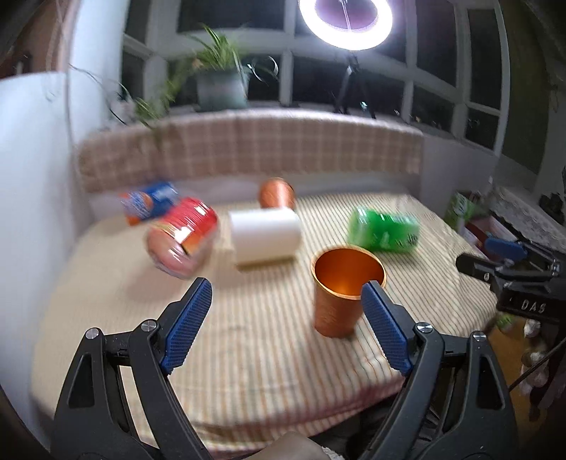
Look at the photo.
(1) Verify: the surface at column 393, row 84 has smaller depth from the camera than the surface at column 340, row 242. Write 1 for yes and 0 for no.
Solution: 0
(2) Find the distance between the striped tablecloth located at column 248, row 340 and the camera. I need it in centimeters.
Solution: 20.7
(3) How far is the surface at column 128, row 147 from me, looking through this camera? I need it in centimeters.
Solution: 36.1
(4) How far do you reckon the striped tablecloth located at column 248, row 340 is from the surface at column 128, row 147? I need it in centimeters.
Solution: 44.1
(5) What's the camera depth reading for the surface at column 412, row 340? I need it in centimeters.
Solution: 6.3
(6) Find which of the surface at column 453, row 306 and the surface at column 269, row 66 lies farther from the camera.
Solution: surface at column 269, row 66
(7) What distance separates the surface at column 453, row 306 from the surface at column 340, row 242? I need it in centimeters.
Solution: 22.1
